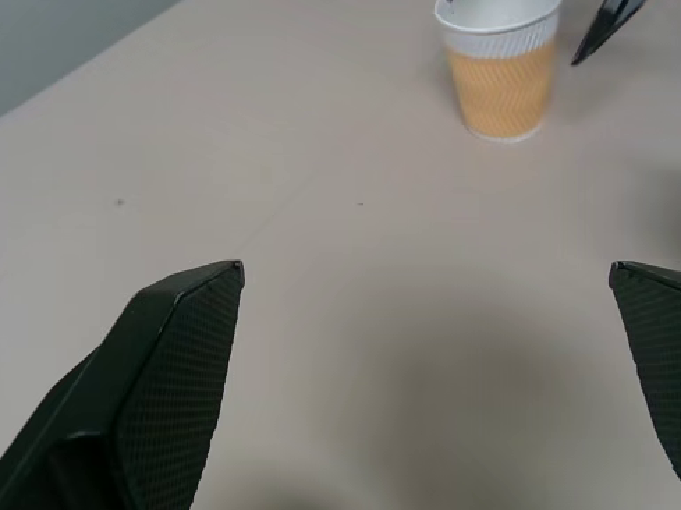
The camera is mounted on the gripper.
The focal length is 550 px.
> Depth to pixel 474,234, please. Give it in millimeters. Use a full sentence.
Measured from the camera, pixel 474,234 is 313 millimeters away.
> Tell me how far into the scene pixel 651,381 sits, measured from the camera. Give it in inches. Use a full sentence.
Looking through the camera, pixel 651,381 is about 3.5 inches away.
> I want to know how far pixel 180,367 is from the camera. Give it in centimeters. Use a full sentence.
Pixel 180,367 has a depth from the camera of 7.5 centimeters.
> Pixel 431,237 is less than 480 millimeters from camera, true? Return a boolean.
true
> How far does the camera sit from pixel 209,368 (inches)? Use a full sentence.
Measured from the camera, pixel 209,368 is 3.4 inches away.
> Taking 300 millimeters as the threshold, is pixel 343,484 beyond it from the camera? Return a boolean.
false
